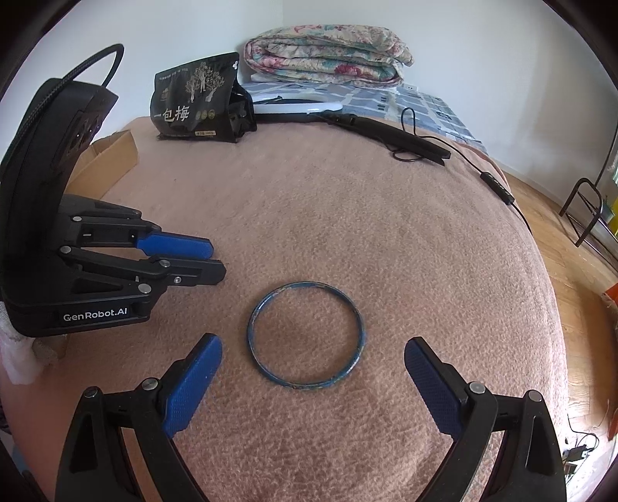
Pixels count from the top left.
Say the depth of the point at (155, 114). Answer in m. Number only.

0.323

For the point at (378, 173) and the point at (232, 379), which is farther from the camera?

point at (378, 173)

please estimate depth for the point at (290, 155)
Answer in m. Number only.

0.283

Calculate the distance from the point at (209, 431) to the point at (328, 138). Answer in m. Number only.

0.379

